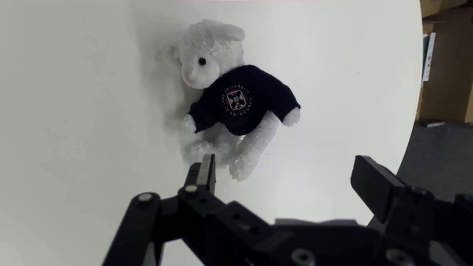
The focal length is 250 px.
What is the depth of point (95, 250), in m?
0.50
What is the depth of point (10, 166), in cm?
41.9
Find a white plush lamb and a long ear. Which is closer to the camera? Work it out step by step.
White plush lamb: at (247, 100), depth ≈ 43.3 cm
Long ear: at (224, 31), depth ≈ 36.3 cm
Compare the depths: 36.3 < 43.3
Answer: long ear
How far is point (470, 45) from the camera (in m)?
1.37
